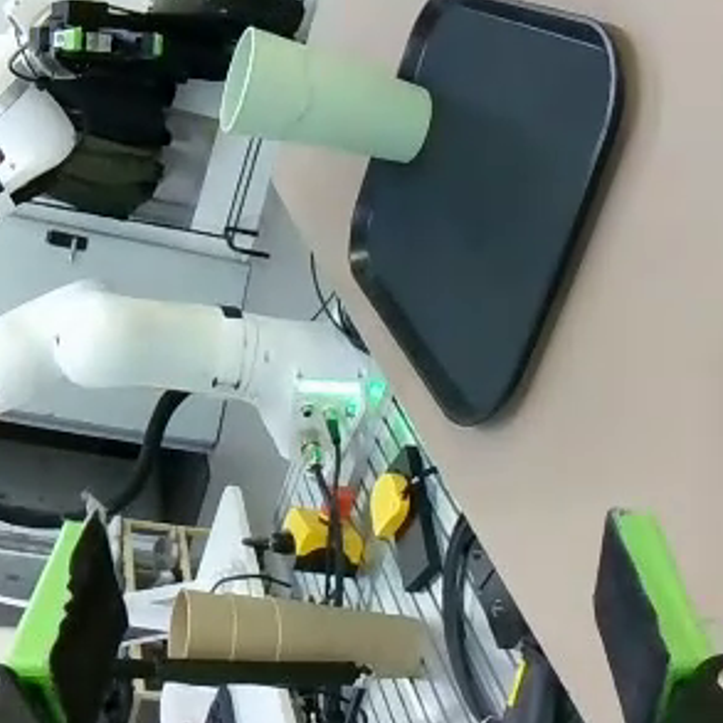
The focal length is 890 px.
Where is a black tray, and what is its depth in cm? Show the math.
Location: (470, 233)
Edge pixels: (422, 378), (539, 9)
Apparent span = √((539 - 422)² + (378 - 9)²) = 387 px
Physical span ≈ 26.5 cm
Depth = focal length × physical span / apparent span = 890 × 26.5 / 387 = 60.9 cm
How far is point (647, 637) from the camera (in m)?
0.109
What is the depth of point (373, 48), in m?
0.889
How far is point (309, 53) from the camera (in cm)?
67.7
